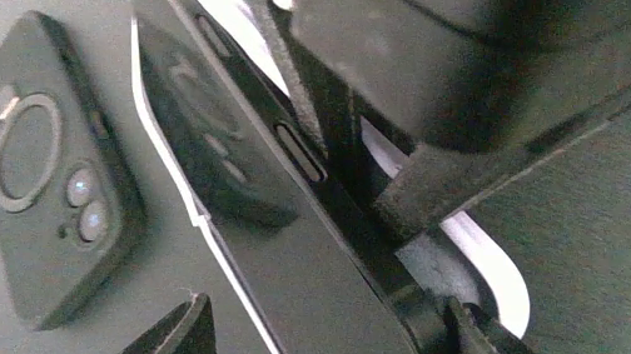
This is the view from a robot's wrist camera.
In a straight line, how far is the black phone at <56, 180> from the fingertips? In centimeters, please. Leave out the unit.
Answer:
16.0
